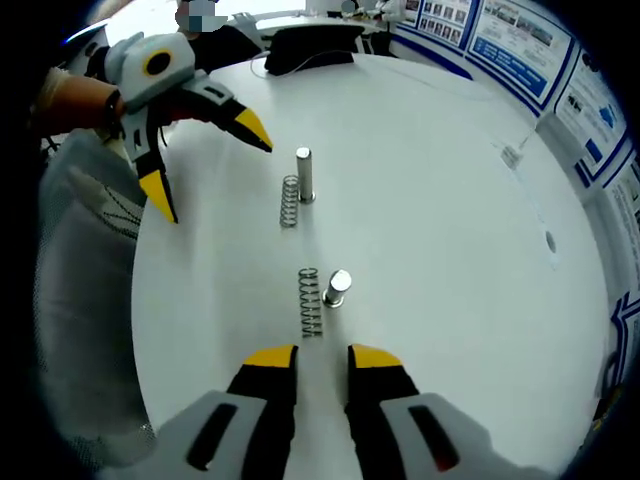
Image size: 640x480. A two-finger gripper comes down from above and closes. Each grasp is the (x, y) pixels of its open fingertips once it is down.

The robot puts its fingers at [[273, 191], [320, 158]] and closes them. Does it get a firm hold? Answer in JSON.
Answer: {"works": true}

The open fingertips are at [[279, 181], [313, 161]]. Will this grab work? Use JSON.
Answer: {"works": true}

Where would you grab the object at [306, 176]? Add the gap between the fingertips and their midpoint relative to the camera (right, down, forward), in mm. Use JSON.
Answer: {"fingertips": [[281, 178], [313, 163]], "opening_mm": 33, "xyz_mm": [-23, -67, 177]}

